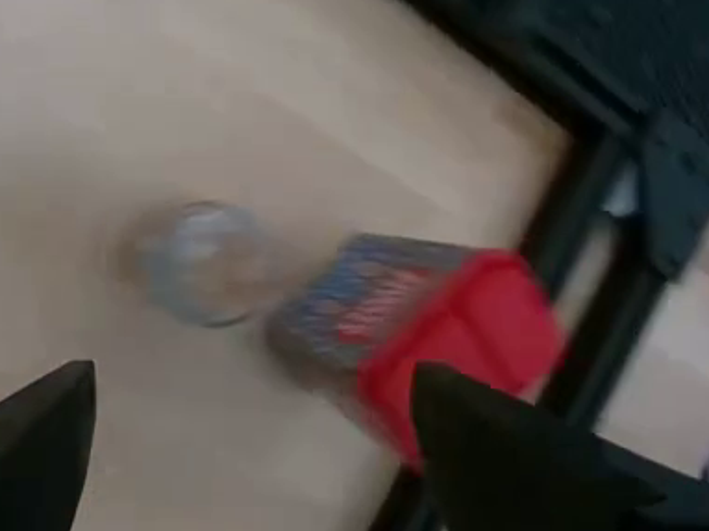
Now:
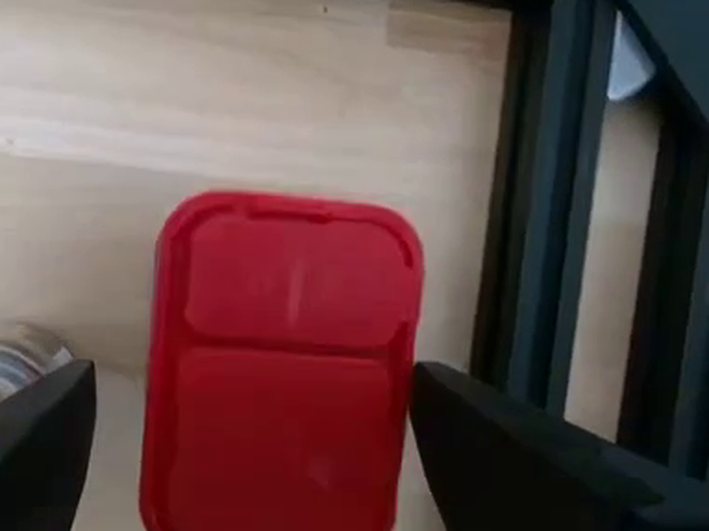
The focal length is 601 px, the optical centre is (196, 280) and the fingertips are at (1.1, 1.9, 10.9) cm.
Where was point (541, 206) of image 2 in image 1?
[549, 270]
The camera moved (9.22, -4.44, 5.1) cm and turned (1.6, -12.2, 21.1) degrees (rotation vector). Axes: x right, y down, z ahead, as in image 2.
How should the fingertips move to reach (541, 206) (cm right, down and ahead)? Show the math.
Match in image 1: (549, 270)
Lens distortion: small
With the camera's turn undone = (549, 270) rotated by (-1.6, 12.2, -21.1) degrees = (714, 113)
Disparity in x = 714 - 541 = 173 px
Pixels from centre = 714 - 196 = 518 px
Depth = (focal length × move right - pixels from centre × move ahead) / disparity = (601 × 9.22 - 518 × 5.1) / 173 = (5541.22 - 2641.8) / 173 = 2899.42 / 173 = 16.8 cm
Right of the camera = (x - centre x) × depth / focal length = (541 - 196) × 16.8 / 601 = 9.6 cm
Down from the camera = (y - centre y) × depth / focal length = (206 - 280) × 16.8 / 601 = -2.1 cm
Offset = (right, down, depth) - fingertips = (9.6, -2.1, 16.8) - (1.1, 1.9, 10.9) = (8.5, -4.0, 5.9) cm
Would closing now pinch that exact spot? no
